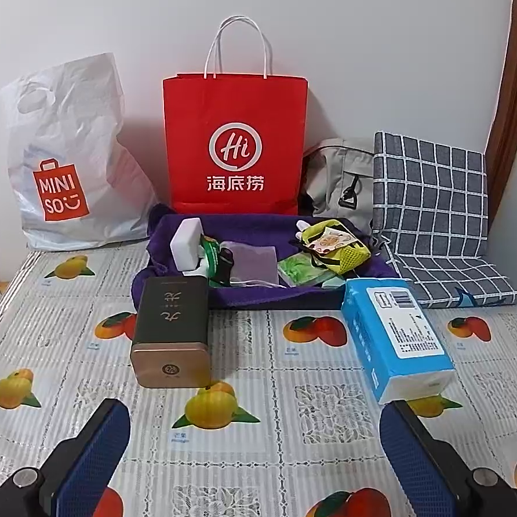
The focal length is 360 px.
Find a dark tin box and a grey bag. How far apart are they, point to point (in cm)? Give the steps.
Dark tin box: pixel (171, 331), depth ≈ 35.5 cm
Grey bag: pixel (337, 178), depth ≈ 59.6 cm
Gap across the image ≈ 34.4 cm
Depth gap = 59.6 - 35.5 = 24.1 cm
Straight-line distance = √(gap across the image² + depth gap²) = √(34.4² + 24.1²) = 42.0 cm
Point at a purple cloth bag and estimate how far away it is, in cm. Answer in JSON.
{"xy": [261, 294], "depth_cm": 45.1}
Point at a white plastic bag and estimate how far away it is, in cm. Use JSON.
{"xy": [70, 160], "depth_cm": 43.3}
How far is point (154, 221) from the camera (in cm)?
58.5
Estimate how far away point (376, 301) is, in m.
0.414
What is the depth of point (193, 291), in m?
0.403
